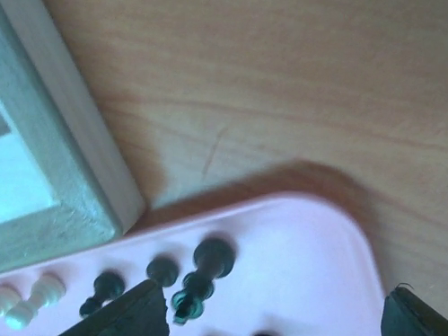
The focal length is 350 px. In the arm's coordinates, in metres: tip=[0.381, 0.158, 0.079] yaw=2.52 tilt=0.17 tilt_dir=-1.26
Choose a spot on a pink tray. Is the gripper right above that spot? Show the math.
Pink tray: pixel (303, 283)
Where the gripper would land: (297, 208)
Offset right in the image ≈ 0.003 m
Offset up in the image ≈ -0.041 m
Image right, in the arm's axes = (cos(yaw), sin(yaw)) = (cos(2.52), sin(2.52)) = (-0.813, 0.582)
Image up, in the arm's axes = (-sin(yaw), cos(yaw)) = (-0.582, -0.813)
Move = offset right × image right + offset up × image up = 0.003 × (-0.813, 0.582) + (-0.041) × (-0.582, -0.813) = (0.021, 0.035) m
Goal = tip + move = (0.381, 0.158) + (0.021, 0.035) = (0.402, 0.193) m
Distance to move = √(0.021² + 0.035²) = 0.041 m
Lined up (within 0.02 m)? 0.041 ≥ 0.02, so no
